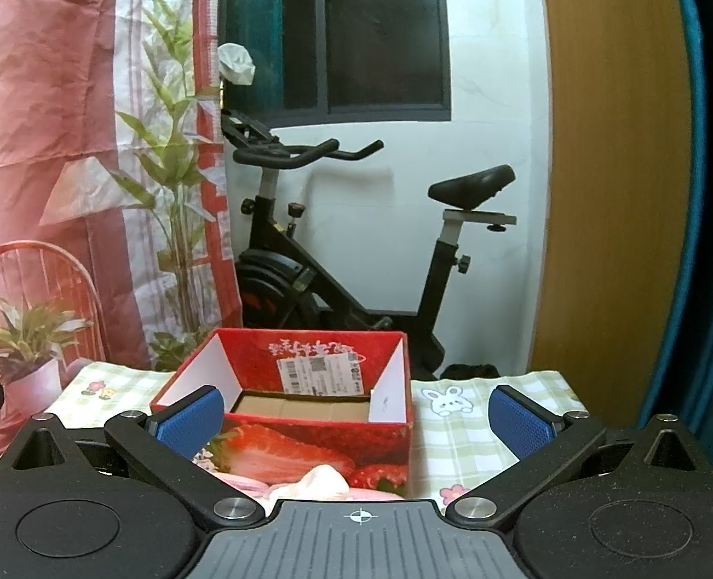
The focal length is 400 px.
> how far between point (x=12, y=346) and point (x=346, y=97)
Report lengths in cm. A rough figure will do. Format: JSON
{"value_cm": 141}
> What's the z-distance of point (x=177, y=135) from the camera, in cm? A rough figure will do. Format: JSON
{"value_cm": 95}
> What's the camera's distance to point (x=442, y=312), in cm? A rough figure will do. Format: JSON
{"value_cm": 149}
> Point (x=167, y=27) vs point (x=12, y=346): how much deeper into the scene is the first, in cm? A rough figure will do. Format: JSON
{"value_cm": 26}
